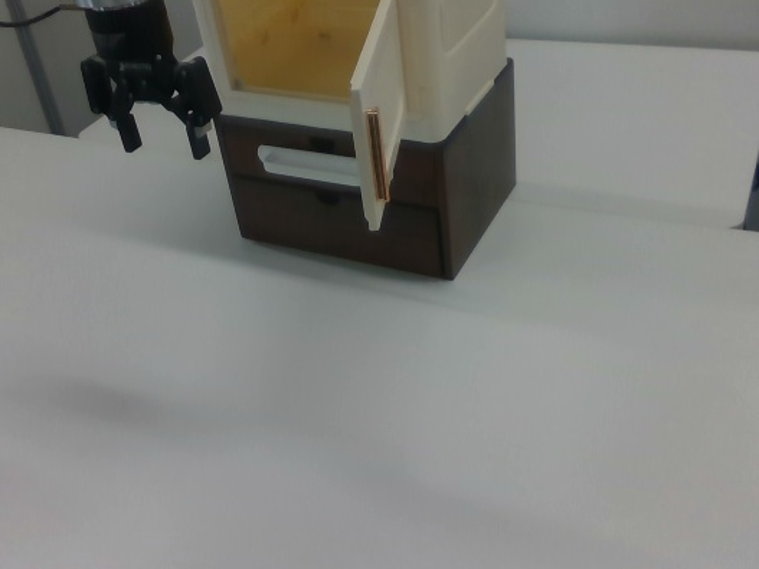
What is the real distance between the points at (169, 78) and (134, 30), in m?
0.057
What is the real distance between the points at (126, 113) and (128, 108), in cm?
0.6
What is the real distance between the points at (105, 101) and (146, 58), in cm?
11.4
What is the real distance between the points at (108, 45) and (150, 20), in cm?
4.6
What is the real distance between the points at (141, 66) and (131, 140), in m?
0.104
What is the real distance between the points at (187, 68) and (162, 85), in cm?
4.2
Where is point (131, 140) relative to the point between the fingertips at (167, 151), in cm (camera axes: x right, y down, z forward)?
-4.1, -1.3, 1.3
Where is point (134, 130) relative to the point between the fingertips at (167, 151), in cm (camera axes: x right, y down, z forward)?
-3.9, -2.4, 1.5
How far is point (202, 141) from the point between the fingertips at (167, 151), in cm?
6.0
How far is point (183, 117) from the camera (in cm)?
86.8
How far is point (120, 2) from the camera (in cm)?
79.9
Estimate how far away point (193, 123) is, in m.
0.867
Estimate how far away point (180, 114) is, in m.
0.868
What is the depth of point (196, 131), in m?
0.878
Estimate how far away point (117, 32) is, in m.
0.819
